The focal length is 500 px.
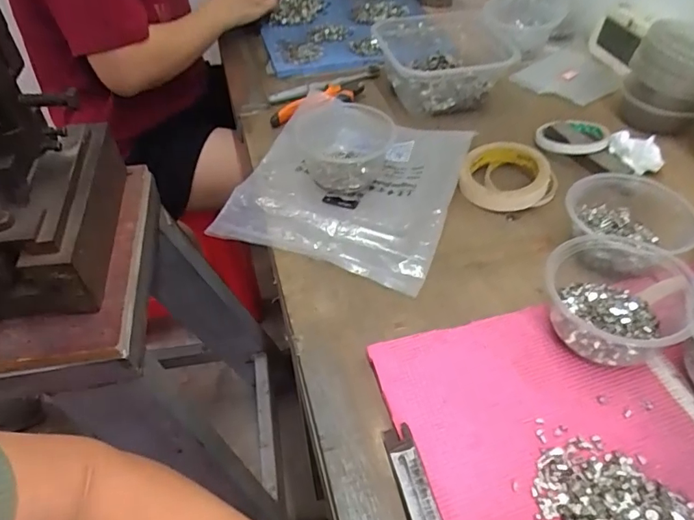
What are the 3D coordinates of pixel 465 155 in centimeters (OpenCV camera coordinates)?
(13.8, -12.2, 58.2)

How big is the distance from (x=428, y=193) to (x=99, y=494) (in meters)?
0.417

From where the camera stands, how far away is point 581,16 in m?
0.830

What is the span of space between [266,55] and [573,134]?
1.585 ft

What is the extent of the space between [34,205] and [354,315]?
321 mm

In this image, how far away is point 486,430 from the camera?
0.380 m

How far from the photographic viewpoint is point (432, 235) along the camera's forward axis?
1.715 ft

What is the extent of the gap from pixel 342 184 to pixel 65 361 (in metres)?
0.336

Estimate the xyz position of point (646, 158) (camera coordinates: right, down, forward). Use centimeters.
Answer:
(35.4, -12.0, 58.9)

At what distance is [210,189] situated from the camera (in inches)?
40.33

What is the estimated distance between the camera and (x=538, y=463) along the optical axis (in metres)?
0.360

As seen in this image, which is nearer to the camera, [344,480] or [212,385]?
[344,480]

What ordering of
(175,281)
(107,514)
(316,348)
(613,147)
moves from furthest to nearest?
(175,281), (613,147), (316,348), (107,514)

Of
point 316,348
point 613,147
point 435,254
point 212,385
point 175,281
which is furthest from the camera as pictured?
point 212,385

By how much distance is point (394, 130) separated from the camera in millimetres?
633

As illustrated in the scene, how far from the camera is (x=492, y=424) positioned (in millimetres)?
383

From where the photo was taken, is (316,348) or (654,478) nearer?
(654,478)

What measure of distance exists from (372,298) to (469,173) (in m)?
0.201

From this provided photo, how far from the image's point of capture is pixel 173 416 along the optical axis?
0.610m

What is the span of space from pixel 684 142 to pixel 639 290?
0.988 feet

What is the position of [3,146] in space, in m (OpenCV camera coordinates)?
(-0.324, -0.107, 0.471)

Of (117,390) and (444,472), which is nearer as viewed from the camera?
(444,472)

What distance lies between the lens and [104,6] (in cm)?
67.7
